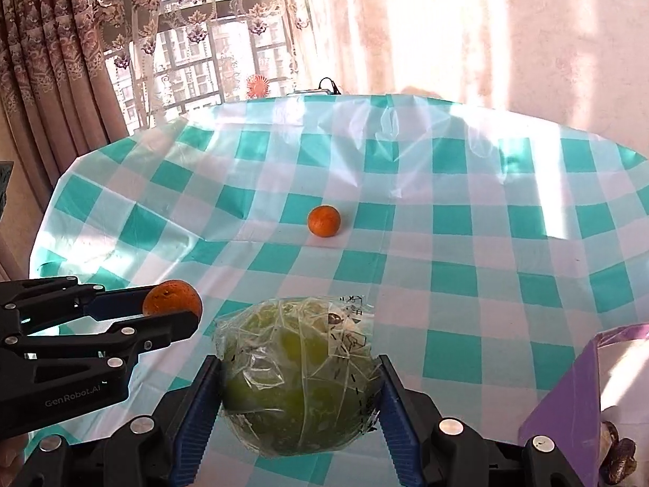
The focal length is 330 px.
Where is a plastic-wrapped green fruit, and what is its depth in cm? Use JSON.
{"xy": [296, 360], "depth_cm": 9.3}
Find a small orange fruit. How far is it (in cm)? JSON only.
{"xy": [322, 221], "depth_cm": 42.4}
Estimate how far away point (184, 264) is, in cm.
44.2
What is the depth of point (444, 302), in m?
0.321
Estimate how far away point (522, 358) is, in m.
0.250
